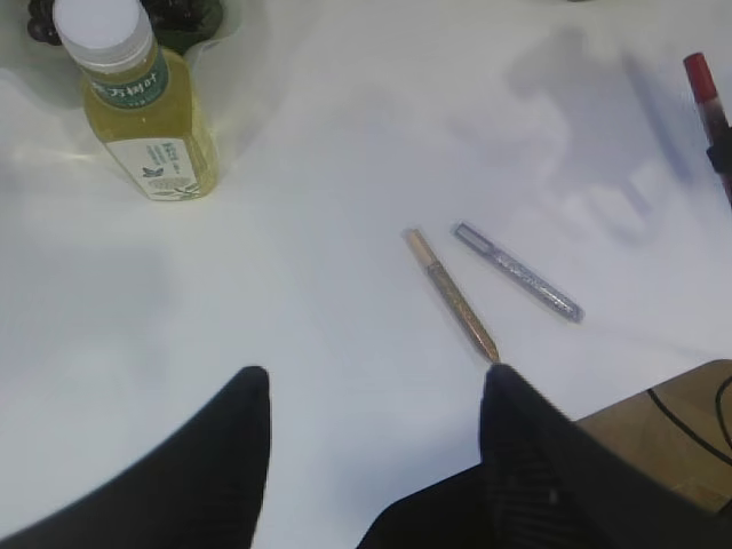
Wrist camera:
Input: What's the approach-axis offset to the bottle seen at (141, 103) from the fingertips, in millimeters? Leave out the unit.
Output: 211
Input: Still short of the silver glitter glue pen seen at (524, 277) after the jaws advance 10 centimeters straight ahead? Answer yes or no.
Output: yes
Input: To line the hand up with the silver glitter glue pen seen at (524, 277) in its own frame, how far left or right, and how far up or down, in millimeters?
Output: right by 127; down by 113
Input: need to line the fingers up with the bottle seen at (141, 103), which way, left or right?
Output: left
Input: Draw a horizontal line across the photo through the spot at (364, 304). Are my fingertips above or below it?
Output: below
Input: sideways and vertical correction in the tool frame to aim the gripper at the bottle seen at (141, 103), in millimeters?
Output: left by 124; up by 40
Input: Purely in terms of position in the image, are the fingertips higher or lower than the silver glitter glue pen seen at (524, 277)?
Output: lower
